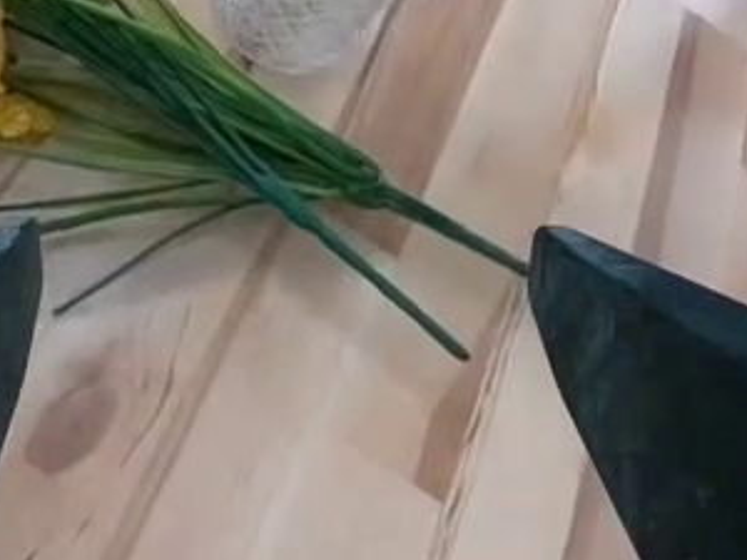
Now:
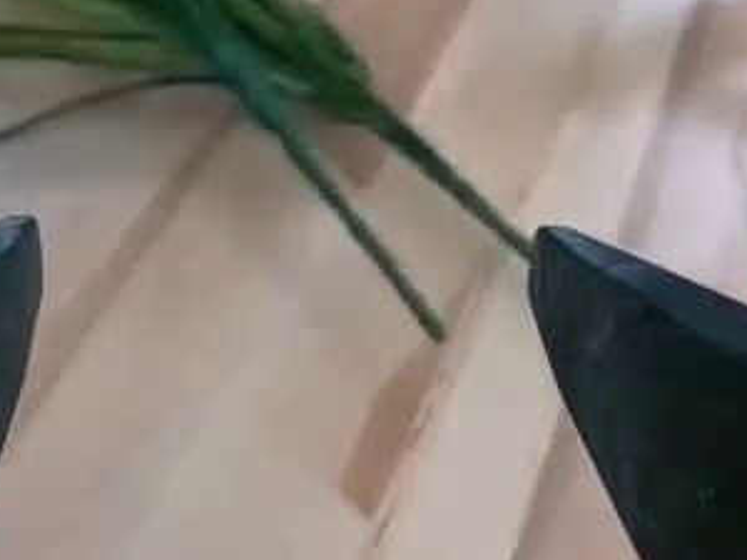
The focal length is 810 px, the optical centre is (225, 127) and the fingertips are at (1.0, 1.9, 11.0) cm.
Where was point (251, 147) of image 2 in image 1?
[302, 239]
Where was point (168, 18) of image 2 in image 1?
[221, 164]
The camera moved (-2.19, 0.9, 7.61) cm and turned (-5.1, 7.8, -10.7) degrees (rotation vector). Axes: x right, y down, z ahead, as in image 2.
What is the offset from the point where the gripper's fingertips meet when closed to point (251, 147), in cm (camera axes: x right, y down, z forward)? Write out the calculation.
In image 1: (302, 239)
Lens distortion: small
Corrected for the turn = (302, 239) rotated by (5.1, -7.8, 10.7) degrees = (177, 168)
Disparity in x = 177 − 251 = -74 px
Pixels from centre = 177 − 225 = -48 px
Depth = (focal length × move right − pixels from centre × move ahead) / disparity = (810 × (-2.19) − (-48) × 7.61) / (-74) = (-1773.9 − (-365.28)) / (-74) = -1408.62 / (-74) = 19.0 cm
Right of the camera = (x − centre x) × depth / focal length = (251 − 225) × 19.0 / 810 = 0.6 cm
Down from the camera = (y − centre y) × depth / focal length = (147 − 127) × 19.0 / 810 = 0.5 cm
Offset = (right, down, depth) − fingertips = (0.6, 0.5, 19.0) − (1.0, 1.9, 11.0) = (-0.4, -1.4, 8.0) cm
Between the fingers? no
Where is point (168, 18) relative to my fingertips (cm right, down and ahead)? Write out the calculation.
In image 1: (221, 164)
Lens distortion: small
Corrected for the turn = (221, 164) rotated by (5.1, -7.8, 10.7) degrees = (110, 80)
Disparity in y = 80 − 18 = 62 px
Pixels from centre = 80 − 127 = -47 px
Depth = (focal length × move down − pixels from centre × move ahead) / disparity = (810 × 0.9 − (-47) × 7.61) / 62 = (729 − (-357.67)) / 62 = 1086.67 / 62 = 17.5 cm
Right of the camera = (x − centre x) × depth / focal length = (168 − 225) × 17.5 / 810 = -1.2 cm
Down from the camera = (y − centre y) × depth / focal length = (18 − 127) × 17.5 / 810 = -2.4 cm
Offset = (right, down, depth) − fingertips = (-1.2, -2.4, 17.5) − (1.0, 1.9, 11.0) = (-2.2, -4.3, 6.5) cm
Between the fingers? no
